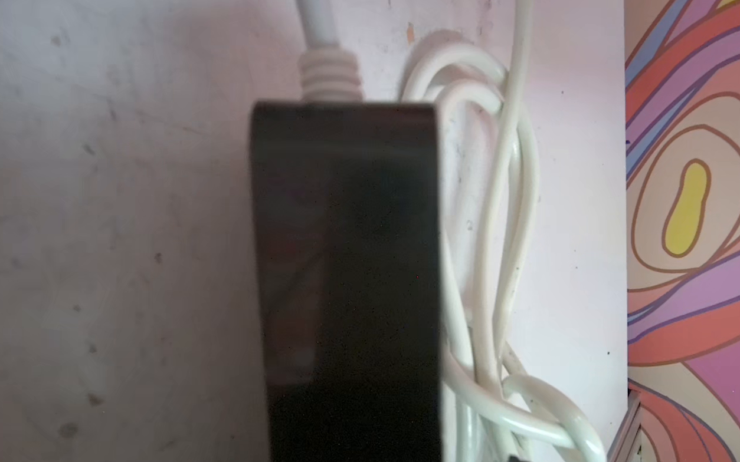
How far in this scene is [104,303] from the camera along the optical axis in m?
0.082

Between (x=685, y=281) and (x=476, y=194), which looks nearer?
(x=476, y=194)

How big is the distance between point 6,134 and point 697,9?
499 millimetres

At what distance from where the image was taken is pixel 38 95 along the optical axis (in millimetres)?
75

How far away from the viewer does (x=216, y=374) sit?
0.097m

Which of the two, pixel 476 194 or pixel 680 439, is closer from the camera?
pixel 476 194

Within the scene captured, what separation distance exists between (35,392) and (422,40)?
0.472 feet

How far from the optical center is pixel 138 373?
8.6cm

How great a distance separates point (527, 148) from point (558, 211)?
0.086 m

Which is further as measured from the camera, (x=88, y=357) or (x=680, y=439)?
(x=680, y=439)

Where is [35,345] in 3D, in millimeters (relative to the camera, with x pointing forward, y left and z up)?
(75, 60, -20)

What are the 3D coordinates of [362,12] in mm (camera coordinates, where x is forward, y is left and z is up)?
(128, 2, 63)

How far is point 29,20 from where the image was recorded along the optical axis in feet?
0.243

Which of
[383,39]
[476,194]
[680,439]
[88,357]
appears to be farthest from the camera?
[680,439]

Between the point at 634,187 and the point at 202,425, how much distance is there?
470 millimetres

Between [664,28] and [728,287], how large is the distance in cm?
25.0

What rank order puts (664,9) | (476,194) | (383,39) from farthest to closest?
1. (664,9)
2. (476,194)
3. (383,39)

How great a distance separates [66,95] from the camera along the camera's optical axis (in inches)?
3.05

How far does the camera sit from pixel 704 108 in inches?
14.31

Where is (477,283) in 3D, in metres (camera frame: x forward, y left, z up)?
(0.166, -0.047, -0.021)

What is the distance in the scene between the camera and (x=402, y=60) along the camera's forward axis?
0.142 meters

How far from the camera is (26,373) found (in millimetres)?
74

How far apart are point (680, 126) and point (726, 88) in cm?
4.4
